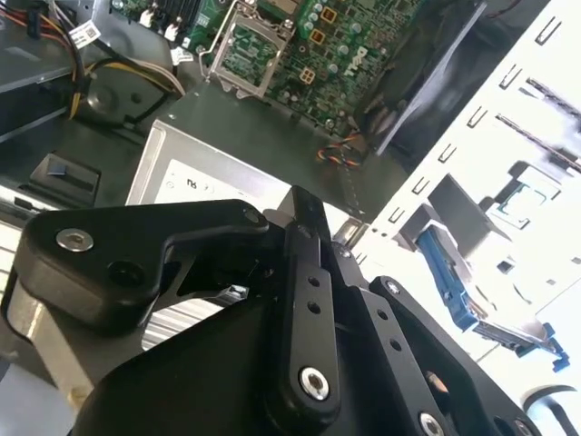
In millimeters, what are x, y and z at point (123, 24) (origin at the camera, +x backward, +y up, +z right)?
(-310, 168, -145)

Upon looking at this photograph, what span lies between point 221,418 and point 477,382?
2.42 inches

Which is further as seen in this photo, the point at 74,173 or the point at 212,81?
the point at 212,81

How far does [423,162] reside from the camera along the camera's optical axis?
19.4 cm

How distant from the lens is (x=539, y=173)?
0.363 metres

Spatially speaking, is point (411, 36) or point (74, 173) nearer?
point (74, 173)

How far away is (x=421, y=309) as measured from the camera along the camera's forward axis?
4.23 inches

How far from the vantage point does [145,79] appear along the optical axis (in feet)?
1.089

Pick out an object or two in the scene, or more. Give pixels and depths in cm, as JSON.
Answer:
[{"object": "power supply", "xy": [181, 186], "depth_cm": 22.0}]

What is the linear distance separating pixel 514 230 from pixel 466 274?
129 millimetres

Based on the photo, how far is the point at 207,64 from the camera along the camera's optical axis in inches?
12.77

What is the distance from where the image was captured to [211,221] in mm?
98

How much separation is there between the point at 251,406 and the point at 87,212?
54 mm

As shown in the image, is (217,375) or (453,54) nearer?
(217,375)

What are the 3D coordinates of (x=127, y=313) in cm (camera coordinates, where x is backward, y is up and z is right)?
(-6.6, -1.8, -3.0)

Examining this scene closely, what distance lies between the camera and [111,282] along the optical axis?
66mm

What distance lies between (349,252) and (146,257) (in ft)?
0.238

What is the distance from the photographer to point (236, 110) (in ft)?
0.922
